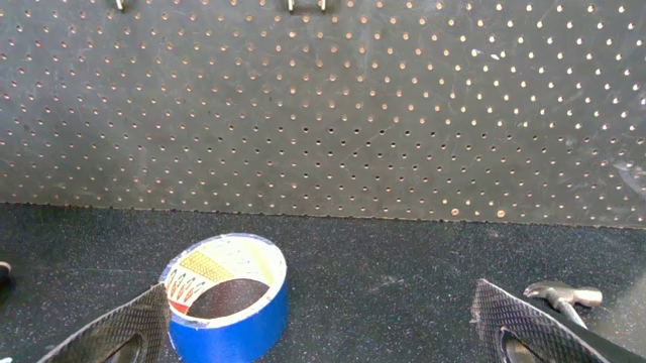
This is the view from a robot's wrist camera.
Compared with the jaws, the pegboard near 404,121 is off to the right.
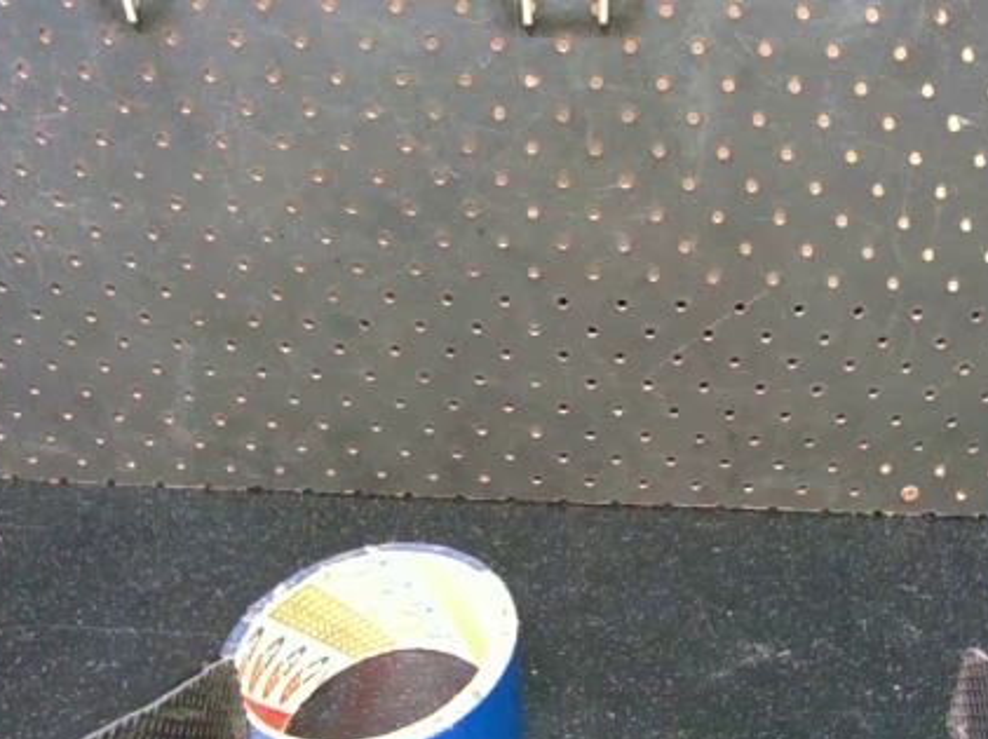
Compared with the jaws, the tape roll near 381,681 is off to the left.
